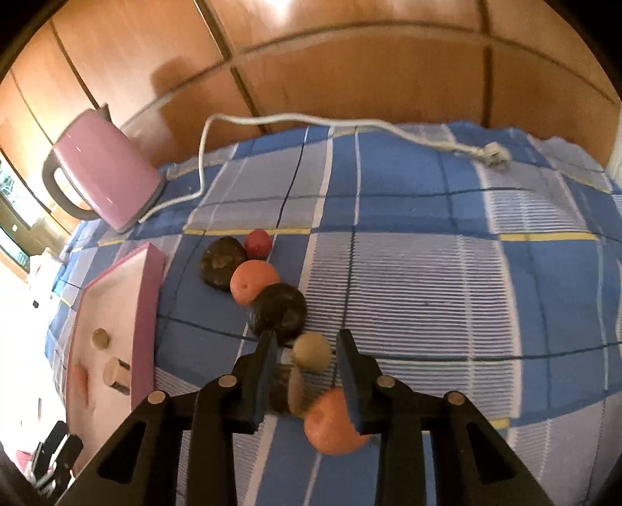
From where the picture was taken, point <484, 366> is about 12.1 cm away.
From where the picture was taken, point <358, 95> is about 28.7 cm away.
From where the picture was taken, point <213, 448> is about 4.5 cm away.
From where the picture was taken, point <425, 264> is about 17.6 cm away.
From where the picture was taken, point <260, 175> is about 30.1 cm away.
